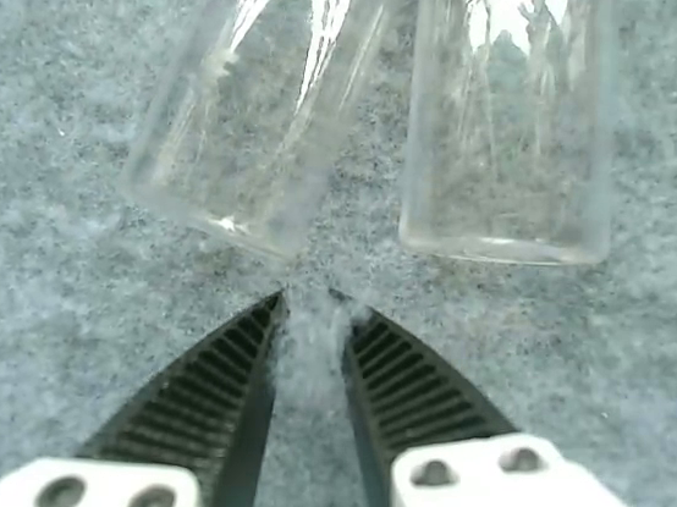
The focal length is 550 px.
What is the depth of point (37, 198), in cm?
14.6
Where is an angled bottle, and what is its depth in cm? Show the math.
Location: (238, 114)
Edge pixels: (185, 35), (353, 102)
Apparent size = sqrt((353 - 185)^2 + (102 - 35)^2) = 181 px
Actual size ≈ 4.8 cm
Depth = focal length * actual size / apparent size = 550 * 4.8 / 181 = 14.6 cm
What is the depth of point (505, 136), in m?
0.14
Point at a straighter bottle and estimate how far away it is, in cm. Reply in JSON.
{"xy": [515, 114], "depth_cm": 13.6}
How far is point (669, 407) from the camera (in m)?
0.13
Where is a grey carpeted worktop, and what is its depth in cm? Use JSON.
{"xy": [42, 235], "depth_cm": 14.5}
